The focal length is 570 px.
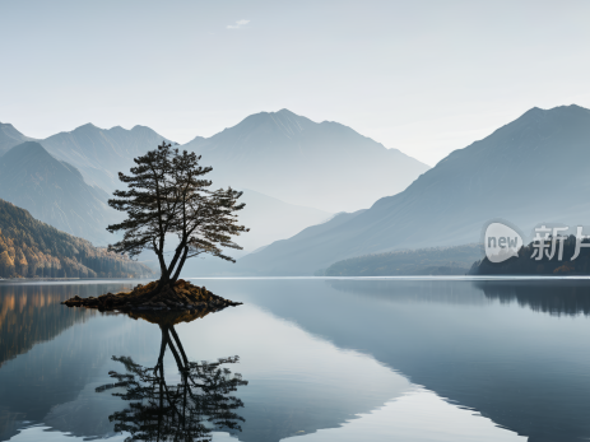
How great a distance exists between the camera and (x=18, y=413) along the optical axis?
15247 millimetres

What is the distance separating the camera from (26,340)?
3180cm

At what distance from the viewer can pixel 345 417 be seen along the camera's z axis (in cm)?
1580

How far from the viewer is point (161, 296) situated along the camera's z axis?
6428 cm

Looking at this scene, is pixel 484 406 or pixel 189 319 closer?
pixel 484 406

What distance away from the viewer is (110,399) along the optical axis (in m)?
17.2

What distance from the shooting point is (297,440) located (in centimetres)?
1339

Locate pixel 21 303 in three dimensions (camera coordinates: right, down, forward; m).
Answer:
(-33.37, 10.11, 67.53)

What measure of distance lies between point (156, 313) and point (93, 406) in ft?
140

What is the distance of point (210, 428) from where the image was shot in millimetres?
13766

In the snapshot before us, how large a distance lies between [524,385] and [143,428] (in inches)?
529

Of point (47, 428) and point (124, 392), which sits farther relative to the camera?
point (124, 392)

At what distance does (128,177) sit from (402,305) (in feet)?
117

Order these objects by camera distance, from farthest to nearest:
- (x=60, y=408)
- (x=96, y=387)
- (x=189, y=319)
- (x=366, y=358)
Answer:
1. (x=189, y=319)
2. (x=366, y=358)
3. (x=96, y=387)
4. (x=60, y=408)

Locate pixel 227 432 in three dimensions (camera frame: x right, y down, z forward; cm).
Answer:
(-162, 506, 1346)

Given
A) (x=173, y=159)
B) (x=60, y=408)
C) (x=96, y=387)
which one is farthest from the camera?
(x=173, y=159)

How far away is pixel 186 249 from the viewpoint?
228 feet

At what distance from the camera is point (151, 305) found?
62.2m

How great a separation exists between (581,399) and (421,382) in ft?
16.6

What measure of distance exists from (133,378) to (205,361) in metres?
4.97

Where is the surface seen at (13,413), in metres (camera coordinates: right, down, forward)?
(-7.81, 5.34, 15.24)

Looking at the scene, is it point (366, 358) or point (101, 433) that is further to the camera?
point (366, 358)

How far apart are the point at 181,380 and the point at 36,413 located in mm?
5757
